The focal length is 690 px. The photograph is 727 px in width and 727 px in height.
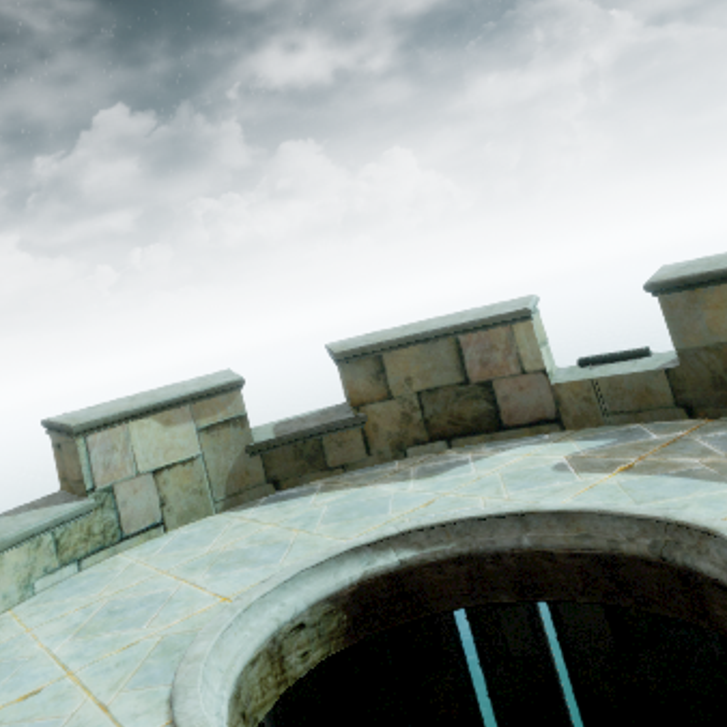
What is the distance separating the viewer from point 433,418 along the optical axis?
8.96m

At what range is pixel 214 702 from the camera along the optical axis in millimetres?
4382

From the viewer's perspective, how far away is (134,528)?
7.65 m

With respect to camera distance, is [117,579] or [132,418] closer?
[117,579]

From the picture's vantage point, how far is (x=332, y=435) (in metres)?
8.88

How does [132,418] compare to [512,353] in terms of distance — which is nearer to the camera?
[132,418]

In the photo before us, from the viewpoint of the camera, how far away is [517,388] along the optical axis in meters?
8.70

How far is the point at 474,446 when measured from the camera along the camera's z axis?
8.87 m

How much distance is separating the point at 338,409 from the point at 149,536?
2.82m

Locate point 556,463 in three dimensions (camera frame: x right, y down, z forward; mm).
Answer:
(1770, 894, 7418)

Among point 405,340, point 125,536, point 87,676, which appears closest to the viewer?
point 87,676

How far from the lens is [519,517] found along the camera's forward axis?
6.10 meters

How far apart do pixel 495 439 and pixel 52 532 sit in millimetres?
5092

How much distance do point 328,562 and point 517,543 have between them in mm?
1478

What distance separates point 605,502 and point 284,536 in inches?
109

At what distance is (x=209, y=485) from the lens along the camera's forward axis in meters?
8.26

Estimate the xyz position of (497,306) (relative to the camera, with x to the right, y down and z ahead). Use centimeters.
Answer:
(158, -75, 894)

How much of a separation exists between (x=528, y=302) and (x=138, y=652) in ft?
19.0

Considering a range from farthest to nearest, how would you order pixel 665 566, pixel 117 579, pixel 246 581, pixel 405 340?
1. pixel 405 340
2. pixel 117 579
3. pixel 246 581
4. pixel 665 566

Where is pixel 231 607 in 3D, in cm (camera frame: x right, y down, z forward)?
(-100, 172, 526)

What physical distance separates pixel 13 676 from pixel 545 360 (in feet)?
20.5

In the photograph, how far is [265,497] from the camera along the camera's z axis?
8.55 metres

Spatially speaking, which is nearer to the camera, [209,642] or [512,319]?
[209,642]
